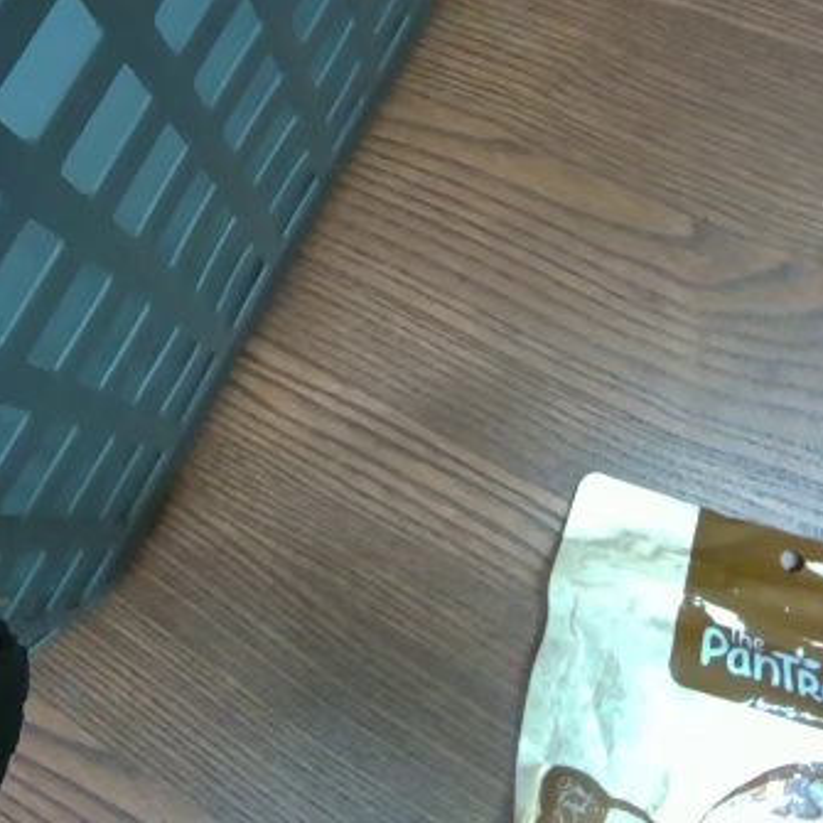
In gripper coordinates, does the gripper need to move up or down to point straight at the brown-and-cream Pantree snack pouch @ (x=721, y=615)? down
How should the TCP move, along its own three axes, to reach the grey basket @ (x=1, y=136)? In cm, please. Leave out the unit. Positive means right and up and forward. (-7.5, +5.0, +7.2)
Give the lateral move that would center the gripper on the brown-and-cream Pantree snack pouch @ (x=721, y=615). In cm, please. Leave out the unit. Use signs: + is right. +9.6
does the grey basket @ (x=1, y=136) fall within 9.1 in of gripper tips Yes.
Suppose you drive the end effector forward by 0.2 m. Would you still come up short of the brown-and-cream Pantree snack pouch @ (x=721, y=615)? No.
